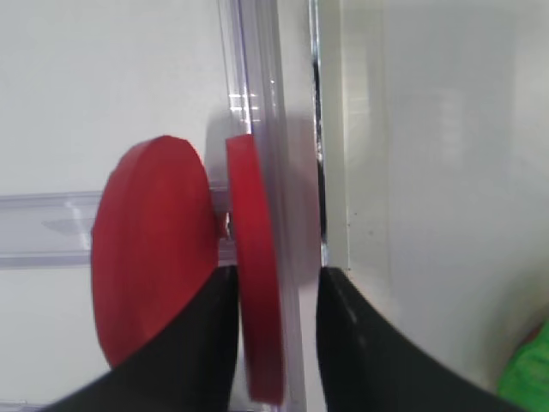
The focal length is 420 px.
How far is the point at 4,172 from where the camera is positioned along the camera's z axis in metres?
0.190

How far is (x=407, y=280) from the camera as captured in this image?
0.179m

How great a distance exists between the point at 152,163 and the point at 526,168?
0.448ft

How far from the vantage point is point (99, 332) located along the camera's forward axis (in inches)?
3.99

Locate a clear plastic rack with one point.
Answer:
(43,227)

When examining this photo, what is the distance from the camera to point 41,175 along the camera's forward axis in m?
0.189

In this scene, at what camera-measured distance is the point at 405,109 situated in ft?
0.531

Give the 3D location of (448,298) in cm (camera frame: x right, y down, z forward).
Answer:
(7.3, 4.7, 17.9)

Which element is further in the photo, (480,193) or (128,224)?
(480,193)

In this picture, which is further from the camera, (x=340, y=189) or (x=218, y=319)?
(x=340, y=189)

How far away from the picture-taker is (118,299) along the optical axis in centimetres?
10.1

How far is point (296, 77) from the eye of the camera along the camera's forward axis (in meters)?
0.163

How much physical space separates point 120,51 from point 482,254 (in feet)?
0.550

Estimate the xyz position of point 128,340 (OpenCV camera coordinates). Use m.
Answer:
(-0.036, 0.037, 0.104)

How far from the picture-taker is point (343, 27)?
15.7 centimetres

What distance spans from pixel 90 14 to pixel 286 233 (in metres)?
0.119

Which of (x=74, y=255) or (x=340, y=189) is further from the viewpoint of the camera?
(x=74, y=255)

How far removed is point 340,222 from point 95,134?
0.111 m
